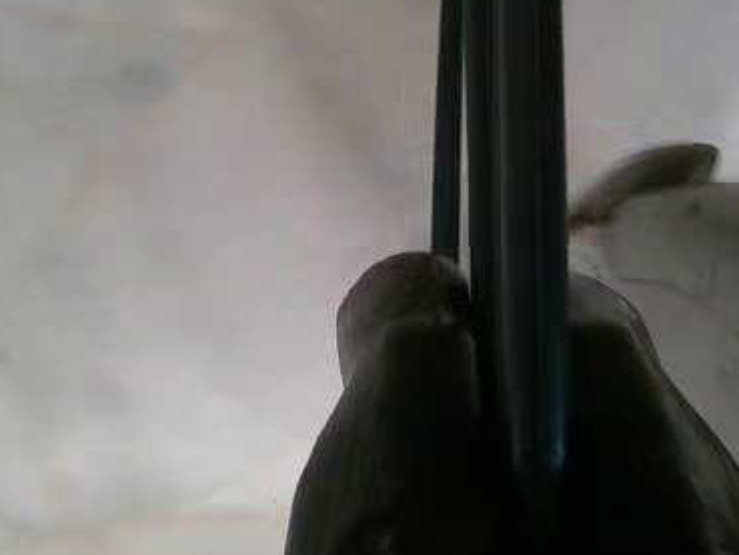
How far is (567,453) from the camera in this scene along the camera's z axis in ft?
0.203

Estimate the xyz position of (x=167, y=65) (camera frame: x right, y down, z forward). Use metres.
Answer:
(-0.152, -0.160, 0.608)

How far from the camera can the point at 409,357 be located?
0.069m

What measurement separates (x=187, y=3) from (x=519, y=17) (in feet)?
1.918

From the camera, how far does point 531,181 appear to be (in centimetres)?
6.1

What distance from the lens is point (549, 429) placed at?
0.062 metres

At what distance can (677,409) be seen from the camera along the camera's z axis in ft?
0.215

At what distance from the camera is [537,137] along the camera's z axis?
0.199 feet

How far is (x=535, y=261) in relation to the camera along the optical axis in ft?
0.203

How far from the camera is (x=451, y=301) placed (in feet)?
0.256

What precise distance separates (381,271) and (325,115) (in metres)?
0.516

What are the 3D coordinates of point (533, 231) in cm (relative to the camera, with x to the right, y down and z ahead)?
(1.3, -0.3, 6.2)

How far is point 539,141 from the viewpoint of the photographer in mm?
61

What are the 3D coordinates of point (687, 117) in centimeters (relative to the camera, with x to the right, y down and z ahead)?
(23.3, -11.6, 57.3)
